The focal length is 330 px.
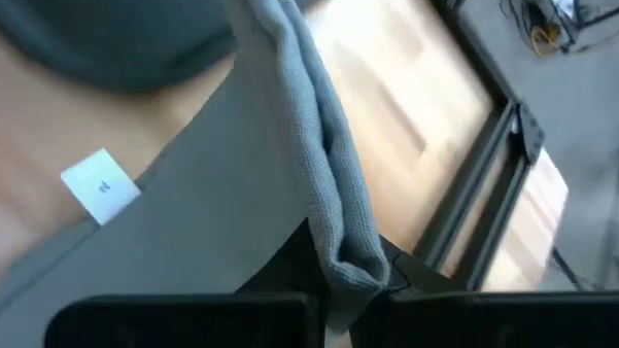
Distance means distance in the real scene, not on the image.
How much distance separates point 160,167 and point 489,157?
1.146ft

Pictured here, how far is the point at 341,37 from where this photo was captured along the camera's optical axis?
309 mm

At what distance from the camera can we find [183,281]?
18.4 centimetres

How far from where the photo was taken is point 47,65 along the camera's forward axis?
18.7cm

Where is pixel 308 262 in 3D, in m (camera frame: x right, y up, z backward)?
(0.000, -0.018, -0.070)

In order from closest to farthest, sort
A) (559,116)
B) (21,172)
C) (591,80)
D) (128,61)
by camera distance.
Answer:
(21,172) → (128,61) → (559,116) → (591,80)

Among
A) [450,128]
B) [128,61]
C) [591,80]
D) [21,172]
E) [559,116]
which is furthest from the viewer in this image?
[591,80]

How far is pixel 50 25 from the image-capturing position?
0.632 feet

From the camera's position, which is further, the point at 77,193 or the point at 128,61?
the point at 128,61

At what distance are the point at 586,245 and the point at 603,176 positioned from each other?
0.649m

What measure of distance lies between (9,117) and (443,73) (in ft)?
1.275

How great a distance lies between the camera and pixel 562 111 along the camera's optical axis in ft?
7.649

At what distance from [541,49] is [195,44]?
9.078 feet

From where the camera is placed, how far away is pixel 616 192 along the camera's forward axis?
2.566m

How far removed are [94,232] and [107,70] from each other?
0.098 metres

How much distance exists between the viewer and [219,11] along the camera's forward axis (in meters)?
0.243

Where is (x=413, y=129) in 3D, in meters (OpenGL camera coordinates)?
(0.107, 0.046, -0.344)

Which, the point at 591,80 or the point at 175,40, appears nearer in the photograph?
the point at 175,40

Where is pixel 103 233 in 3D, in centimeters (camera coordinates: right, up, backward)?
(-11.6, -3.3, -18.7)

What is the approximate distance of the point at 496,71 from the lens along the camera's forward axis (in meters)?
0.417

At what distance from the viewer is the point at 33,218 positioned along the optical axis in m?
0.177

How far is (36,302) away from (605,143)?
3455mm
